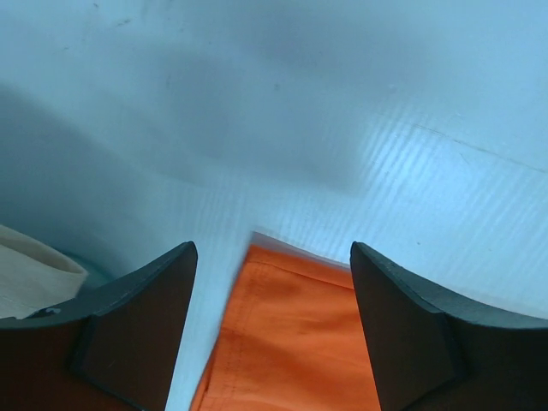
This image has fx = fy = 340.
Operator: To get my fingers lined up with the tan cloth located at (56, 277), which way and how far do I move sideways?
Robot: 4.3 inches left
